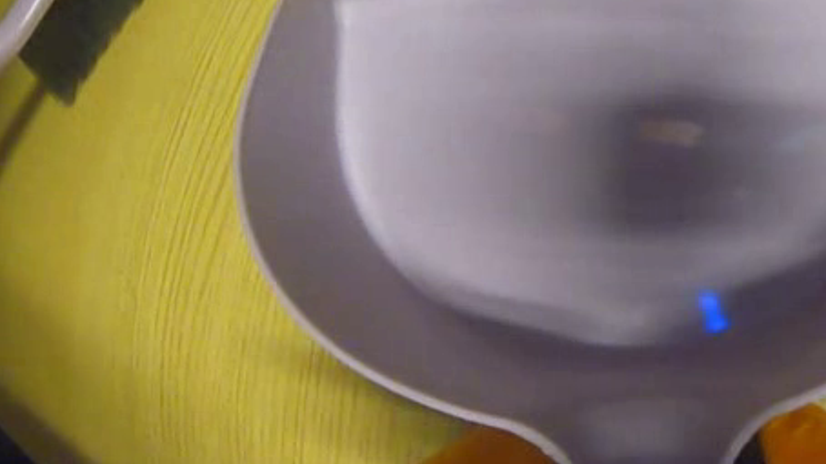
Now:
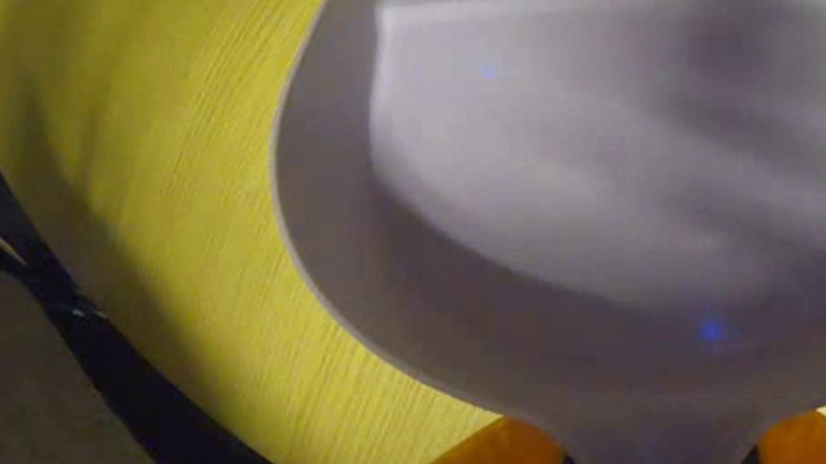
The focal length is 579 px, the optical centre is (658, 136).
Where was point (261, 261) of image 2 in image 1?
out of view
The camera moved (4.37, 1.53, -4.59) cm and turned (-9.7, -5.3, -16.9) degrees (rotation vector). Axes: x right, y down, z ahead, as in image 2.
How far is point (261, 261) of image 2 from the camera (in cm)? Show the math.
Same point in image 1: out of view, so can't triangulate
Depth ≈ 20.4 cm
